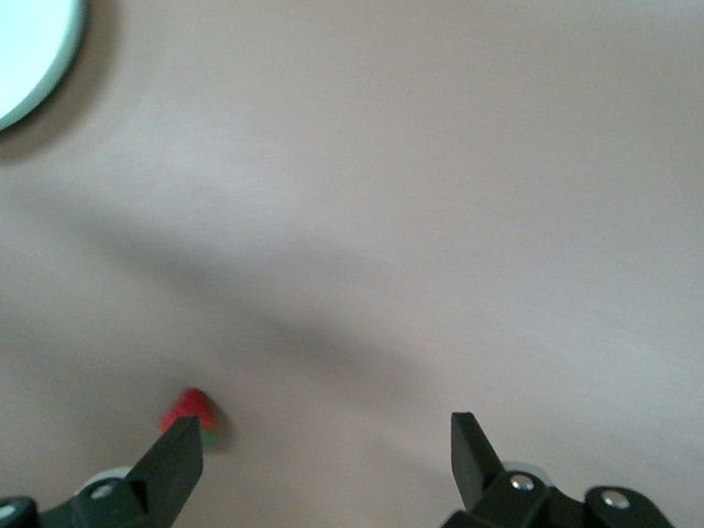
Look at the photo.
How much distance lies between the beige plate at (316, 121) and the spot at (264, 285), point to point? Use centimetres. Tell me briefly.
No beige plate in view, so I can't say.
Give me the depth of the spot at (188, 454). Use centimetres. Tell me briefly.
Its depth is about 13.8 cm.
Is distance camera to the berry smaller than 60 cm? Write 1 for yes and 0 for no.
1
